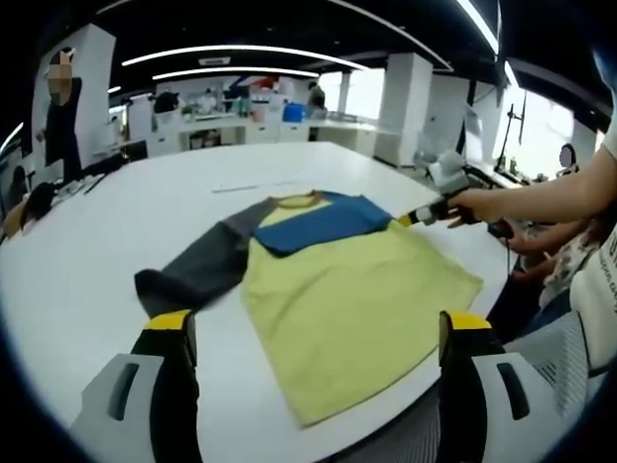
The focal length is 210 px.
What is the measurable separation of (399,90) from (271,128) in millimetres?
2845

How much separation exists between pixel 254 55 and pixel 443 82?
466.3 cm

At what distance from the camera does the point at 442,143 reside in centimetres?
355.6

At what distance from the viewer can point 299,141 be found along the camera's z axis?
2.436m

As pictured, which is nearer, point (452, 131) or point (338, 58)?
point (452, 131)

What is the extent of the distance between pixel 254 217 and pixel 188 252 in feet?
0.487

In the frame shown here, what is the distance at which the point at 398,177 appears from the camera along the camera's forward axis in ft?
2.472

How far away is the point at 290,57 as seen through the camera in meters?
4.285

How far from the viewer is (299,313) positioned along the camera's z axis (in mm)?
241

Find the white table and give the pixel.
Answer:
[69, 259]

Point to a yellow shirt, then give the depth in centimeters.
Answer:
(346, 300), 26.3 centimeters

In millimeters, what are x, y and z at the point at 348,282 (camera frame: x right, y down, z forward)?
(57, 72, 292)

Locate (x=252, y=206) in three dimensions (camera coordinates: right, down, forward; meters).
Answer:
(-0.123, -0.054, 0.450)

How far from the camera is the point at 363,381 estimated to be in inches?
6.71

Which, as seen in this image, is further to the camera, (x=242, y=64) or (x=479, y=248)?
(x=242, y=64)

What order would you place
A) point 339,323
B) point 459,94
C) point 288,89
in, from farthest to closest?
point 288,89, point 459,94, point 339,323

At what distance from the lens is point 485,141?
273.6 centimetres

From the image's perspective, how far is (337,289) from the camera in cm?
27.8

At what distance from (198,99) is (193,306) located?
20.127ft

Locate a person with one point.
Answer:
(62,121)
